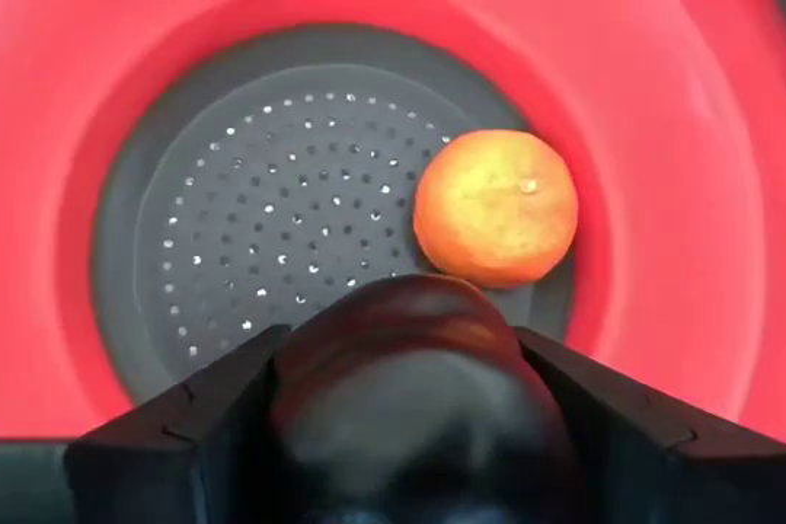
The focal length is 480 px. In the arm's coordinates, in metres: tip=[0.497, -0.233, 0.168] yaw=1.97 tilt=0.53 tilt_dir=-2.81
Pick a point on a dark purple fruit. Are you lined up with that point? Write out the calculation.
Dark purple fruit: pixel (396, 363)
Spot straight below the gripper: (401, 345)
Gap right in the picture: about -0.007 m
Gap up in the picture: about -0.002 m
Picture right, in the arm's axes = (cos(yaw), sin(yaw)) = (cos(1.97), sin(1.97)) = (-0.389, 0.921)
Picture up, in the arm's axes = (-sin(yaw), cos(yaw)) = (-0.921, -0.389)
Move = gap right * picture right + gap up * picture up = -0.007 * (-0.389, 0.921) + (-0.002) * (-0.921, -0.389) = (0.005, -0.006) m
Goal = tip + move = (0.497, -0.233) + (0.005, -0.006) = (0.502, -0.239) m
Length of the move = sqrt(0.005^2 + (-0.006)^2) = 0.008 m
Lined up (within 0.02 m)? 0.008 < 0.02, so yes
